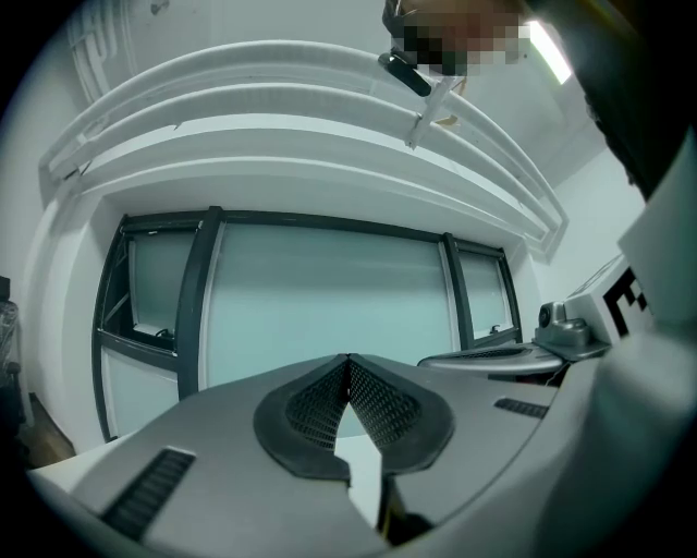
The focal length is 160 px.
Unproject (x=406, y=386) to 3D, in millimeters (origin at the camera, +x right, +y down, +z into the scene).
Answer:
(27, 51, 67)

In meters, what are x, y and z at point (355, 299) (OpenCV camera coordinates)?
(0.033, 0.115, 0.897)

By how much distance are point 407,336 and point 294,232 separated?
2.955ft

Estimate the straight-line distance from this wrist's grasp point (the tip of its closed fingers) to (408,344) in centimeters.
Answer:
93.4

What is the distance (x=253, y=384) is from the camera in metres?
0.07

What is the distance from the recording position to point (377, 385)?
3.12 inches

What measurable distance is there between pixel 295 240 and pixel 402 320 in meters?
0.78

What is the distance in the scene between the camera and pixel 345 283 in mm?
904

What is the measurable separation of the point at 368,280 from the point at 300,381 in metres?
0.89

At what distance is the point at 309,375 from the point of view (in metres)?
0.08

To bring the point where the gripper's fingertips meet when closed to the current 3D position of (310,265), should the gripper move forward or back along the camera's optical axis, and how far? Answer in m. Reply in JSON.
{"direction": "forward", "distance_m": 0.766}

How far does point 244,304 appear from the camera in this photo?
72.7 cm

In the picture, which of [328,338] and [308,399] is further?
[328,338]

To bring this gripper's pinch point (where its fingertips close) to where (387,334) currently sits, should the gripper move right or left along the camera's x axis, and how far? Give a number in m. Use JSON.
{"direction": "right", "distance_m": 0.205}

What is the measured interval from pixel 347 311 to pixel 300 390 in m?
0.81

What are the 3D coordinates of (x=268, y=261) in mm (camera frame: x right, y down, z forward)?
(-429, -92, 817)

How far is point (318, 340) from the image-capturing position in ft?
2.58

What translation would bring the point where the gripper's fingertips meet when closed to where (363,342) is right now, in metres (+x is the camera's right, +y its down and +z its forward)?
(0.065, 0.293, 0.735)

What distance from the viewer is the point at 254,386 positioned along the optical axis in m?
0.06

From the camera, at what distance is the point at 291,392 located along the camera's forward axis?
6.2 cm

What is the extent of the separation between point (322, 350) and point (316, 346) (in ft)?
0.13

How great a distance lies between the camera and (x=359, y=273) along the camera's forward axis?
0.95 meters

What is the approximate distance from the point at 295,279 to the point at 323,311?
22.1cm

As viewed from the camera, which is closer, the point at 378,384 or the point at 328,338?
the point at 378,384
